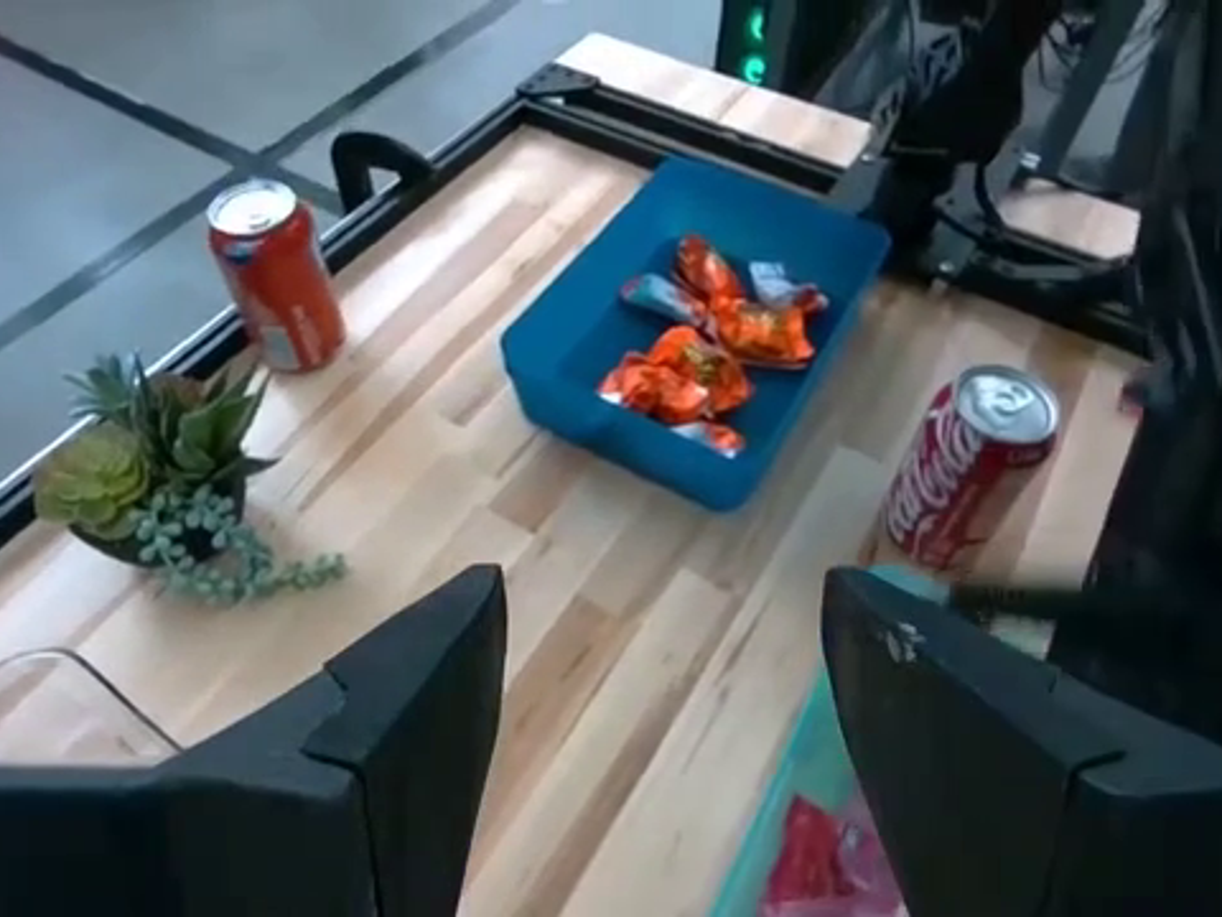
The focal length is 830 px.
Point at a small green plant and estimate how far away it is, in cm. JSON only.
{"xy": [148, 472], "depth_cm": 45.2}
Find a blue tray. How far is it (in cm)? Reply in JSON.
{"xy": [574, 332], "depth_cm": 61.3}
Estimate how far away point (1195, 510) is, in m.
0.260
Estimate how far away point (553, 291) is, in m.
0.567
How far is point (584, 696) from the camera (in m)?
0.461
